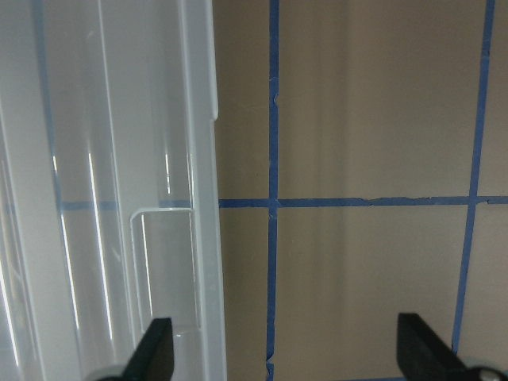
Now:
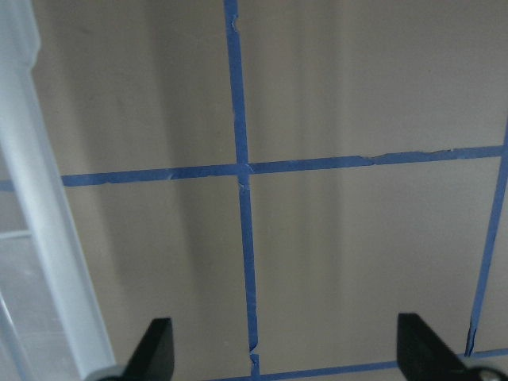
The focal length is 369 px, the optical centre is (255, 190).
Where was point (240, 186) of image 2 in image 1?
[270, 216]
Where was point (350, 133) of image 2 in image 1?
[354, 181]
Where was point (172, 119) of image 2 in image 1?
[224, 163]
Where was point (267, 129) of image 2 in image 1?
[293, 174]
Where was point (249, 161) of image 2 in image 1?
[278, 197]
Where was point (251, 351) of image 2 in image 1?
[267, 360]
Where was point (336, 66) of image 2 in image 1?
[345, 132]
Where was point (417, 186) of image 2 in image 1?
[405, 224]
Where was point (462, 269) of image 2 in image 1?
[442, 296]
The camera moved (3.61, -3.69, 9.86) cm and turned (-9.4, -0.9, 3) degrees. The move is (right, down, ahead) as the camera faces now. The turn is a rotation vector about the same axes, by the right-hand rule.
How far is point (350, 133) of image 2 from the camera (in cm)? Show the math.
Match in image 1: (354, 181)
Lens distortion: small
With the camera's turn undone = (354, 181) rotated by (9.4, 0.9, -3) degrees = (360, 114)
Disparity in y = 114 - 133 = -19 px
Pixels from centre = 114 - 190 = -76 px
Depth = (focal length · move down - pixels from centre · move ahead) / disparity = (369 · (-3.69) - (-76) · 9.86) / (-19) = (-1361.61 - (-749.36)) / (-19) = -612.25 / (-19) = 32.2 cm
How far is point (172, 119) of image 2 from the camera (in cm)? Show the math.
Match in image 1: (224, 163)
Lens distortion: small
With the camera's turn undone = (224, 163) rotated by (9.4, 0.9, -3) degrees = (226, 103)
Disparity in x = 226 - 172 = 54 px
Pixels from centre = 226 - 255 = -29 px
Depth = (focal length · move right - pixels from centre · move ahead) / disparity = (369 · 3.61 - (-29) · 9.86) / 54 = (1332.09 - (-285.94)) / 54 = 1618.03 / 54 = 30.0 cm
